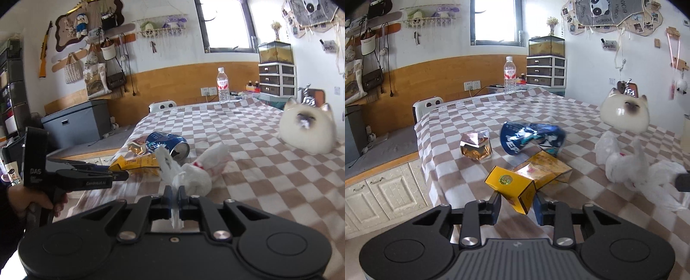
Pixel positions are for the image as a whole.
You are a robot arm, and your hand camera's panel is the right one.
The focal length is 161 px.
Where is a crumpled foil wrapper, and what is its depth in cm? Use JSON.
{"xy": [476, 146], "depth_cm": 26.2}
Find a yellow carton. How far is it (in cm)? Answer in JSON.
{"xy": [511, 183], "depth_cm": 14.0}
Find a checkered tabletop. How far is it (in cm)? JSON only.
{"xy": [560, 112], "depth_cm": 53.1}
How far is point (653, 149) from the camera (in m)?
0.290
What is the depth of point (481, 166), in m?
0.251
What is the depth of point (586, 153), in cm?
28.0
